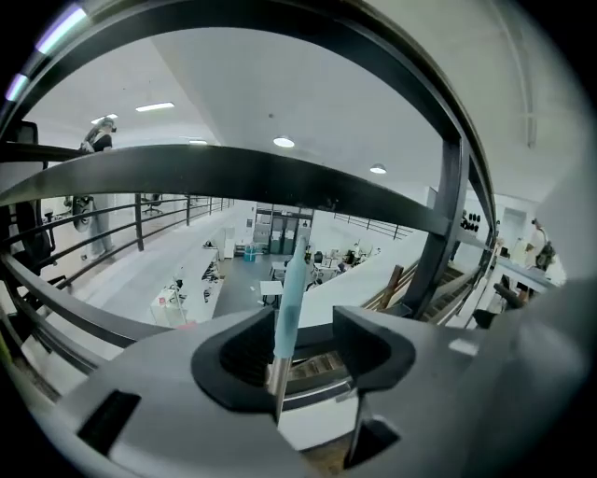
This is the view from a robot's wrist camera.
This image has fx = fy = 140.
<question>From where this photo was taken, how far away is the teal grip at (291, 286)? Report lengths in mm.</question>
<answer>114 mm</answer>
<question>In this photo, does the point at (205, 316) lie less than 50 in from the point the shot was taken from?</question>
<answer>No</answer>
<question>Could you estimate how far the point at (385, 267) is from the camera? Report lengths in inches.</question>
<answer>99.4 in</answer>
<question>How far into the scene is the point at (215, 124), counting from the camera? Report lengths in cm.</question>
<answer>233.6 cm</answer>
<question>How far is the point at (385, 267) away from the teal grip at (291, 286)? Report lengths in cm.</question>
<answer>298.6 cm</answer>
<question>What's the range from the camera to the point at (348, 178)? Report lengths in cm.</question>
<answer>9.2 cm</answer>
